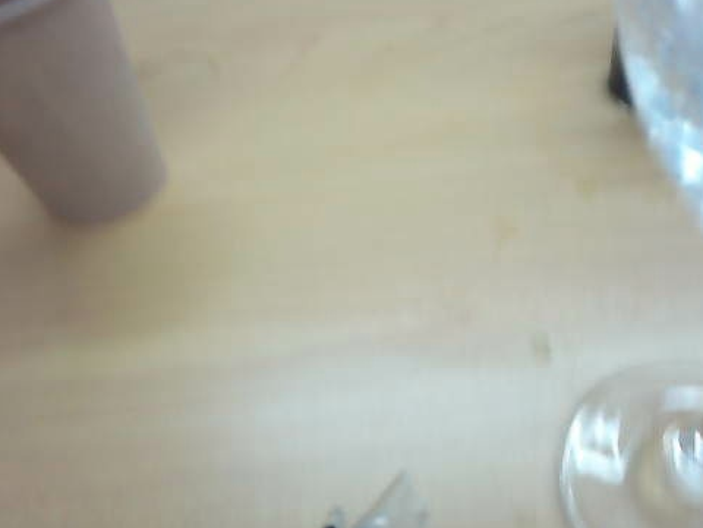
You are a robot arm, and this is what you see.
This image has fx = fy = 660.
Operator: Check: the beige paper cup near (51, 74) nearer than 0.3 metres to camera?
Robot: yes
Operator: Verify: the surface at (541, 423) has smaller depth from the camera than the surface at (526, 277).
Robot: yes
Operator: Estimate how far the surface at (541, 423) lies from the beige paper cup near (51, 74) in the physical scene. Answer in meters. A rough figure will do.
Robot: 0.20
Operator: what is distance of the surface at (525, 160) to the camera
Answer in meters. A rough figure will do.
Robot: 0.28
